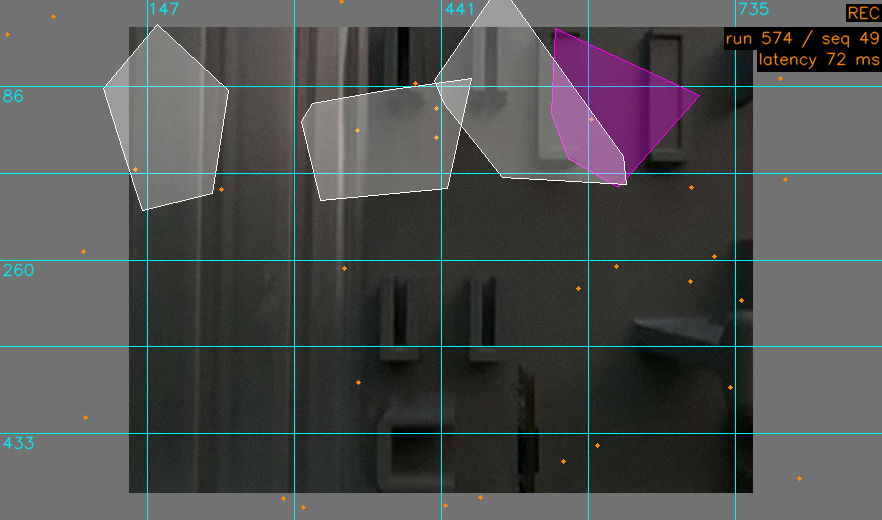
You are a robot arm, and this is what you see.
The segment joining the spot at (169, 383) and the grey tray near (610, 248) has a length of 20.0 centimeters.
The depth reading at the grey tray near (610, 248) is 38.8 centimeters.
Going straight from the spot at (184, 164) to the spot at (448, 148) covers 11.5 centimeters.
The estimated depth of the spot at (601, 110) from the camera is 38.9 centimeters.
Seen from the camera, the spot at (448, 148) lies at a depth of 39.0 centimeters.
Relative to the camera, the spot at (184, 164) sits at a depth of 39.7 centimeters.
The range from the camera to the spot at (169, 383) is 39.4 centimeters.
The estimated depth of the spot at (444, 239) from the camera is 38.9 centimeters.
